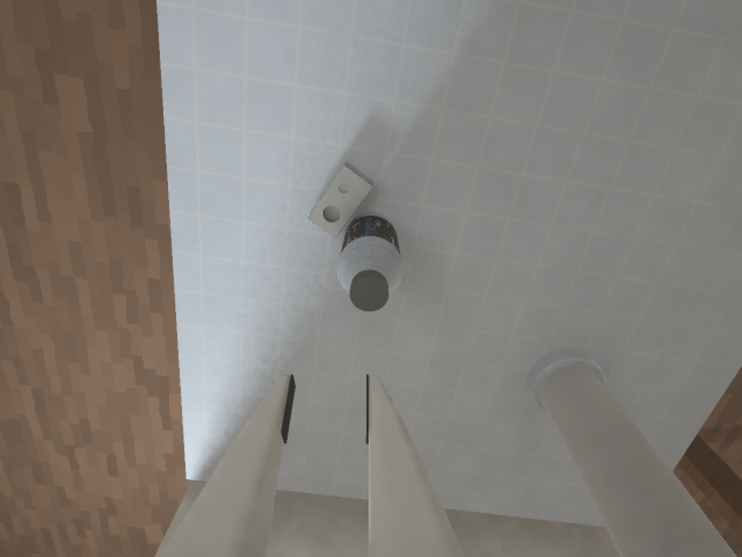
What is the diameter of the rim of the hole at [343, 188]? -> 1.0 cm
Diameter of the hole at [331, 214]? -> 1.7 cm
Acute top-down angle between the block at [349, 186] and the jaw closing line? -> 54°
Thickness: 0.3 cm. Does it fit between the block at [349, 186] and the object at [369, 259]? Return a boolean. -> True
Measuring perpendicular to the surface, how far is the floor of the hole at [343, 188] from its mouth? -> 0.5 cm
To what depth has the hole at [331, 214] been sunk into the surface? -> 1.3 cm
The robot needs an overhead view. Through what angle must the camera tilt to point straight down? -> 24°
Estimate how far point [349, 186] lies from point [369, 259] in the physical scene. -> 10.1 cm
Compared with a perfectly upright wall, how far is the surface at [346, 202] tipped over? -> 90°
